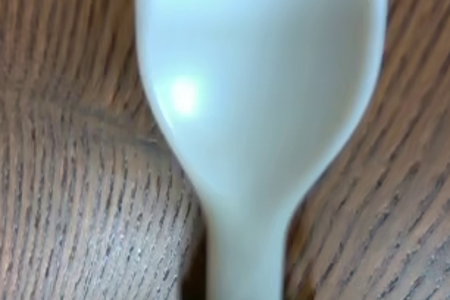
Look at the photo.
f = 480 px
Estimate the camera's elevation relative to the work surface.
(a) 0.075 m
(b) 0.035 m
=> a
